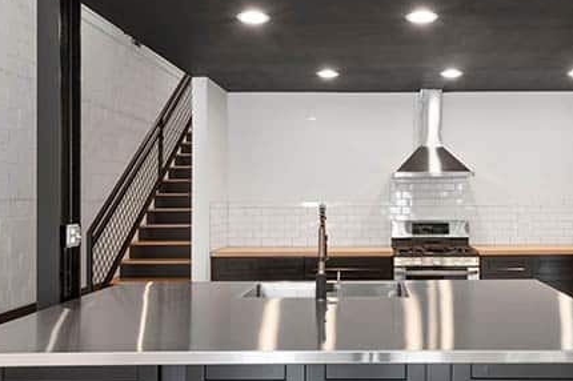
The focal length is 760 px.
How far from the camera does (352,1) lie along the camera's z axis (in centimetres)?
399

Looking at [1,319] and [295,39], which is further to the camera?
[1,319]

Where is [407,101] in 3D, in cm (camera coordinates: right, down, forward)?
(118, -87, 730)

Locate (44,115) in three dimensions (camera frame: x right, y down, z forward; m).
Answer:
(-1.07, -0.34, 3.48)

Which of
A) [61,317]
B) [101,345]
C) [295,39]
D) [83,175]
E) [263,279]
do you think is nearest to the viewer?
[101,345]

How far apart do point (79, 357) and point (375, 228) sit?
508 cm

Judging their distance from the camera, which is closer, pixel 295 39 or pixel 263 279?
pixel 295 39

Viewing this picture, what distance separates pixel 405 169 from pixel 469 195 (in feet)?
2.52

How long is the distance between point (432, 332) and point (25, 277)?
19.7ft

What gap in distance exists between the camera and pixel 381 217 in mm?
7277

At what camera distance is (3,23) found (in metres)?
7.27

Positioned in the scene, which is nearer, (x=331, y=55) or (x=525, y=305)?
(x=525, y=305)

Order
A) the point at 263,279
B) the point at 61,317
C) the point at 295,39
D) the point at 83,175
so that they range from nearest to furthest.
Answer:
the point at 61,317 < the point at 295,39 < the point at 263,279 < the point at 83,175

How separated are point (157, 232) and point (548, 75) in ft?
14.5

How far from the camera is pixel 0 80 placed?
7250mm

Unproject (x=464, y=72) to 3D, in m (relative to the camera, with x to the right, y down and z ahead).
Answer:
(1.48, -0.98, 6.17)

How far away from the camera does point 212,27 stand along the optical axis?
4.64m

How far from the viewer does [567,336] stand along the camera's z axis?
2.51 m

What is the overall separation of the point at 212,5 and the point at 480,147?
3.87 m

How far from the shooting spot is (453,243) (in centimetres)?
705

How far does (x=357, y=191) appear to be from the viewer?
7.30m

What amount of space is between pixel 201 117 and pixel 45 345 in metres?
4.21

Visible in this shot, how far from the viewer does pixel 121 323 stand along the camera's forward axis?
2970 millimetres
